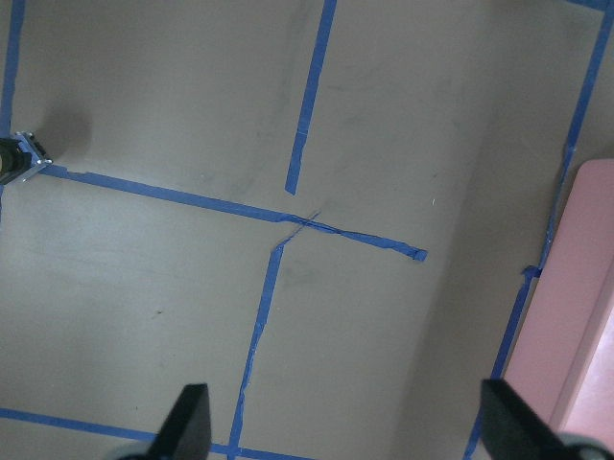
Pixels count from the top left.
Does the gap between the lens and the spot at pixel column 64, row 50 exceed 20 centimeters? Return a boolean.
True
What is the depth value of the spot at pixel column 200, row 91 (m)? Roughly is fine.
Depth: 0.37 meters.
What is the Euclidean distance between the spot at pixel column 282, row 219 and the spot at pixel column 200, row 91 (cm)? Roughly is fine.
Looks like 13 centimeters.
